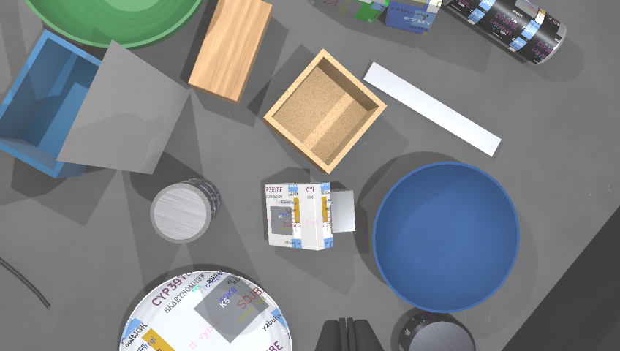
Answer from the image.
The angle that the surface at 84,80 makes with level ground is 0 degrees.
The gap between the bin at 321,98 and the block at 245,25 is 32mm.
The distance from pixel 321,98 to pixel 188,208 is 218mm.
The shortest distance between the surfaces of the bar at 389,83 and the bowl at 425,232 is 43mm.
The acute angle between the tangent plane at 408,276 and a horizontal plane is 43 degrees.
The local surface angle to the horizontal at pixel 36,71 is 90 degrees.
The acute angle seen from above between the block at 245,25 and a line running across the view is 70 degrees.
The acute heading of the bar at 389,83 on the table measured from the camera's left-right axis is 30 degrees.
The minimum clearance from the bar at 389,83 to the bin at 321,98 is 18mm.
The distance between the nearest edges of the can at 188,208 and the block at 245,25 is 91mm.
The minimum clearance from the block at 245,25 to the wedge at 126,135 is 5mm.
